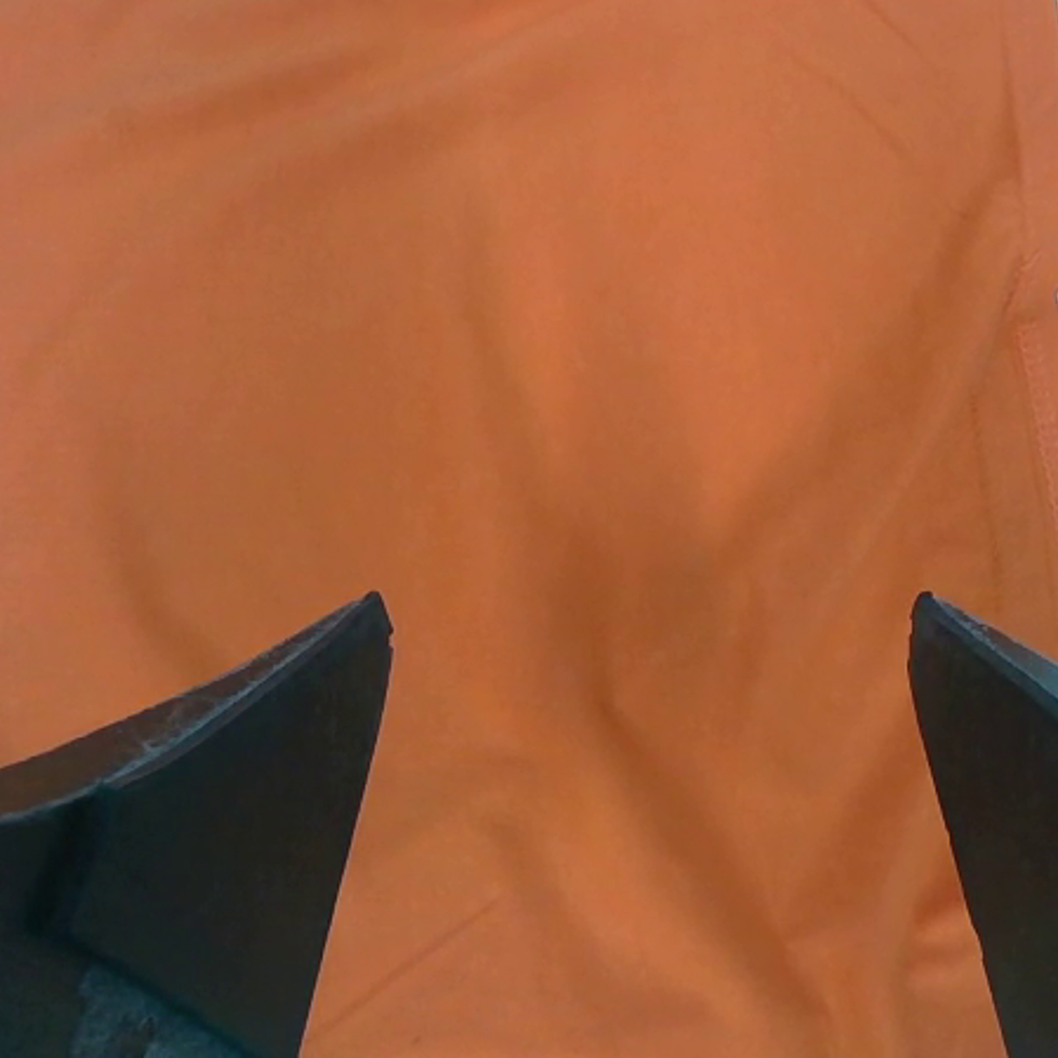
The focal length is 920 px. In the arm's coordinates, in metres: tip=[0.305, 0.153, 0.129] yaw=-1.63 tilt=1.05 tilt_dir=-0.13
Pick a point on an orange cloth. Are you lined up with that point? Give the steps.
Orange cloth: at (571, 291)
Spot straight below the gripper: (603, 640)
Offset right in the image: about -0.010 m
Offset up in the image: about 0.102 m
Image right, in the arm's axes = (cos(yaw), sin(yaw)) = (cos(-1.63), sin(-1.63)) = (-0.059, -0.998)
Image up, in the arm's axes = (-sin(yaw), cos(yaw)) = (0.998, -0.059)
Move = offset right * image right + offset up * image up = -0.010 * (-0.059, -0.998) + 0.102 * (0.998, -0.059) = (0.102, 0.004) m
Target = tip + move = (0.305, 0.153) + (0.102, 0.004) = (0.407, 0.157) m
Distance to move = sqrt(0.102^2 + 0.004^2) = 0.102 m
Lined up (within 0.02 m)? 0.102 >= 0.02, so no
